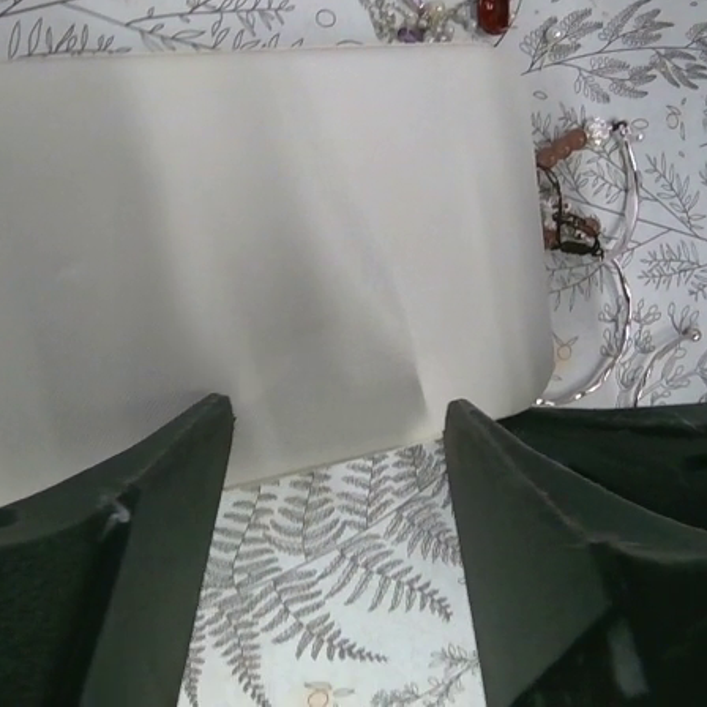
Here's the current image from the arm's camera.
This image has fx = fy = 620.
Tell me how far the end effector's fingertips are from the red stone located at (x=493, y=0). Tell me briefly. 0.158 m.
